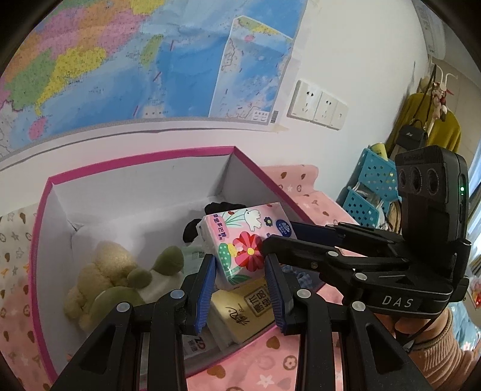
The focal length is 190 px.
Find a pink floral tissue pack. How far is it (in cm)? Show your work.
Pixel: (234, 235)
Edges: (239, 209), (261, 276)
Apparent size = √((261 − 239)² + (276 − 209)²) = 71 px
True size ≈ 5.2 cm
Distance from the camera = focal length × true size ÷ apparent size = 190 × 5.2 ÷ 71 = 13.9 cm
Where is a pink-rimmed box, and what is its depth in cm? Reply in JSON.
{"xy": [139, 202], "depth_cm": 25.9}
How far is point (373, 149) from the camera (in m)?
0.664
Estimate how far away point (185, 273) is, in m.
0.187
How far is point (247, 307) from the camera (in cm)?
14.7
